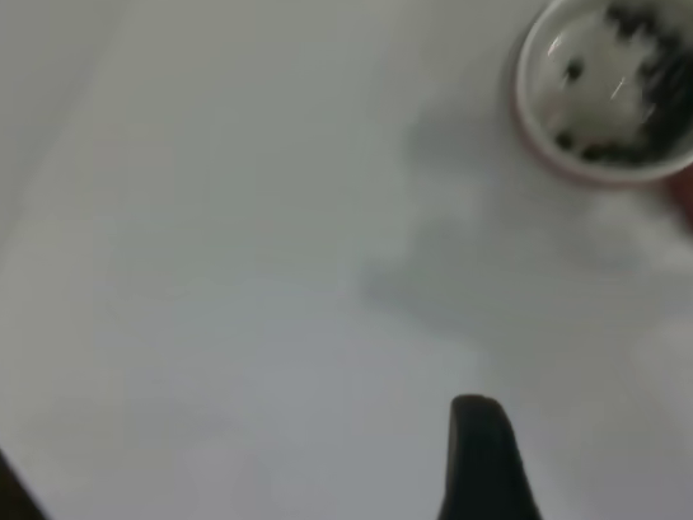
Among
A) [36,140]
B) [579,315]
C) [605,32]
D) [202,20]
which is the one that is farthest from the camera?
[36,140]

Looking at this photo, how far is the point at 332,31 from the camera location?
0.379 metres

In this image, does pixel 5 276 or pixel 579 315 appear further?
pixel 5 276

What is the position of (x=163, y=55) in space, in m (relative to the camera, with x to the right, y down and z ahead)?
(-0.094, -0.105, 0.405)

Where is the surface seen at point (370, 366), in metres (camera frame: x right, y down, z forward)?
(0.012, 0.054, 0.395)

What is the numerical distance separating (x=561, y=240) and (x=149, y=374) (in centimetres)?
23.2

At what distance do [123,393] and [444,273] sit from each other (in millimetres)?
196

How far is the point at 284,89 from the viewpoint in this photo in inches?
15.31

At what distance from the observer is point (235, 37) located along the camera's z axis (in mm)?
393

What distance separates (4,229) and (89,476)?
15.0cm

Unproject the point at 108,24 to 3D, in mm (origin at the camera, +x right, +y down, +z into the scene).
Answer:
(-124, -123, 412)

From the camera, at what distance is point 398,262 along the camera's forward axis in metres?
0.384

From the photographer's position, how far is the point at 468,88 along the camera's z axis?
1.198 ft

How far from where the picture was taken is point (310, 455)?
41.1 cm

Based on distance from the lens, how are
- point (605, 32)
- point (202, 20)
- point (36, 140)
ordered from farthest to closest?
point (36, 140)
point (202, 20)
point (605, 32)

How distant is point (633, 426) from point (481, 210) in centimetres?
12.2

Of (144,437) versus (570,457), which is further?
(144,437)

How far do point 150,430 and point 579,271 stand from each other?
248 millimetres

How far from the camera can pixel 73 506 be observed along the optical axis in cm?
46.0

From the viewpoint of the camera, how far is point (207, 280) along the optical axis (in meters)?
0.415

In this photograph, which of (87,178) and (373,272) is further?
(87,178)

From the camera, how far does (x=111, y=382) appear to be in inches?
17.33

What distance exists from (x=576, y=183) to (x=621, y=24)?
0.069 metres
